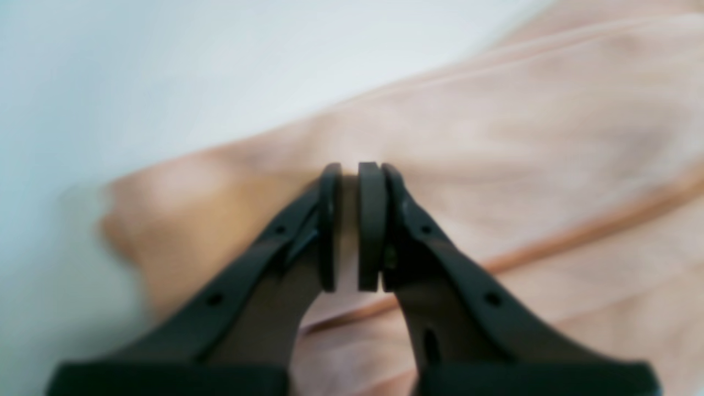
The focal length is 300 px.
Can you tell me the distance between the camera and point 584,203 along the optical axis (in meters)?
0.136

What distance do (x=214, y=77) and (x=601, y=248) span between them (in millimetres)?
199

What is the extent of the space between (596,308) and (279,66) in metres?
0.184

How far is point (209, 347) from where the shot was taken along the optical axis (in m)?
0.049

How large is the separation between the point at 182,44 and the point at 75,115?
0.067 meters

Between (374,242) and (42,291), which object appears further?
(42,291)

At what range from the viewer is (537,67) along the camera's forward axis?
0.145 meters

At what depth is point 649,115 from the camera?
0.470ft

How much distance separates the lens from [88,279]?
143 mm

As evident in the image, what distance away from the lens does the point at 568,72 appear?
0.485ft

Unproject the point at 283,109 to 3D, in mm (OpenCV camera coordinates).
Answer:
(-34, -42, 137)

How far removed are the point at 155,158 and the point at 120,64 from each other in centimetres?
5.4

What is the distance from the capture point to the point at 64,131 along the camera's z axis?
0.150 m

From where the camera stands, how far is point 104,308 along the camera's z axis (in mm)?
142

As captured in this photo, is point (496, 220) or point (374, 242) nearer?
point (374, 242)

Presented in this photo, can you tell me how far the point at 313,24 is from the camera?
0.455 feet

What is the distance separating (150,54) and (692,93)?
0.268 metres

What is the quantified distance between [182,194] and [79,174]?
62 millimetres

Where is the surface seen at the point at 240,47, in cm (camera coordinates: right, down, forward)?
(-5.6, -7.3, 14.1)

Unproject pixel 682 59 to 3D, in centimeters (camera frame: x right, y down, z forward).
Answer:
(16.3, -7.1, 14.6)
